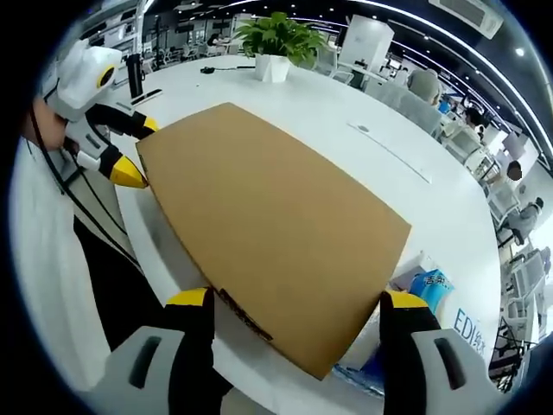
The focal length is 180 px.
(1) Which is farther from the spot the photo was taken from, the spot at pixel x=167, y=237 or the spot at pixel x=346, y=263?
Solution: I'd go with the spot at pixel x=167, y=237.
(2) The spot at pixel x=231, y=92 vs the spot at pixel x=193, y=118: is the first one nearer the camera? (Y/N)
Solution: N
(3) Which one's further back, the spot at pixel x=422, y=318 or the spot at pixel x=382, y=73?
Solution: The spot at pixel x=382, y=73 lies farther out.
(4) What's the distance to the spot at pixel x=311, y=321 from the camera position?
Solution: It's 88 mm away.
